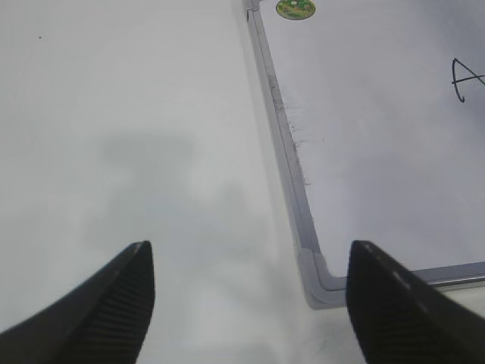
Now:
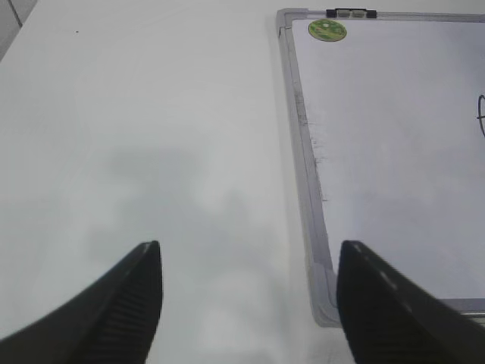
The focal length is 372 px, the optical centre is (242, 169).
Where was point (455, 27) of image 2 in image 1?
out of view
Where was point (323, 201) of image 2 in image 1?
[305, 185]
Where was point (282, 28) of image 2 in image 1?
[249, 11]
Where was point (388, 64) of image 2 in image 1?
[359, 37]
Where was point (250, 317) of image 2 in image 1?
[244, 309]
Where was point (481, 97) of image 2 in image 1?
[455, 61]
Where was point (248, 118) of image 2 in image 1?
[224, 109]
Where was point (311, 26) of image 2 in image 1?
[278, 6]
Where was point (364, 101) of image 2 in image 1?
[339, 79]
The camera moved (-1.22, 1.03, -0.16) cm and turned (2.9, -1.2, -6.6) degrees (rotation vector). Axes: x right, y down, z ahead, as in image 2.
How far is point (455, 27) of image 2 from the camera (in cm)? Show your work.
Match in image 1: out of view, so can't triangulate
Depth by eye ~ 54.4 cm
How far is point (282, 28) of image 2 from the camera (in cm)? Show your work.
Match in image 1: (249, 11)
Lens distortion: small
With the camera's turn undone = (249, 11) rotated by (-2.9, 1.2, 6.6) degrees = (273, 35)
Shift in x = 273 - 282 = -9 px, too small to triangulate
Depth by eye ~ 52.3 cm
